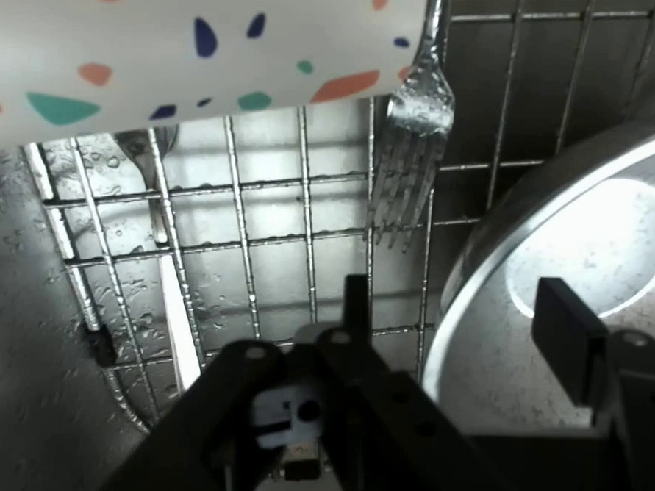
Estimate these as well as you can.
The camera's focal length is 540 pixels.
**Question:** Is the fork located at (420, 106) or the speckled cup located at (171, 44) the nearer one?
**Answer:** speckled cup

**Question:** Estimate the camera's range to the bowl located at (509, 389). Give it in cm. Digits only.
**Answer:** 26.4

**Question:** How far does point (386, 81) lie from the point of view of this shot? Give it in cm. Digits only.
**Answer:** 14.4

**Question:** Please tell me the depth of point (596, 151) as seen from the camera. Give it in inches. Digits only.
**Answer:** 6.3

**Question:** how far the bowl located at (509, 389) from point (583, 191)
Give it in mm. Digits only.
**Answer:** 146

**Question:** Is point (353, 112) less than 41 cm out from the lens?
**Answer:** yep

